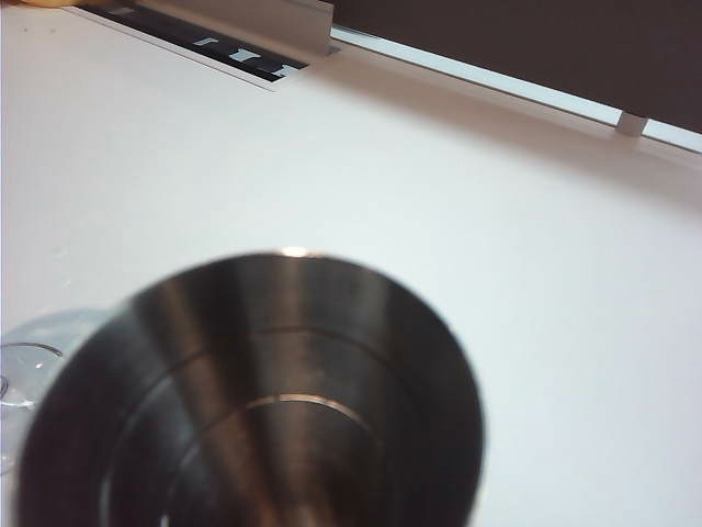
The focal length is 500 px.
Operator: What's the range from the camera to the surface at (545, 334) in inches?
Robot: 11.1
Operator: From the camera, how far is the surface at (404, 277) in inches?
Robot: 12.3
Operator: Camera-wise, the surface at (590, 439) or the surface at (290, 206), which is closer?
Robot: surface at (590, 439)
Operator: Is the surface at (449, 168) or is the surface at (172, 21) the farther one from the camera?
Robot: surface at (172, 21)
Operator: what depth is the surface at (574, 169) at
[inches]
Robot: 16.2
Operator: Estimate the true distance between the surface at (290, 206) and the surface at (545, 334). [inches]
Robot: 7.5
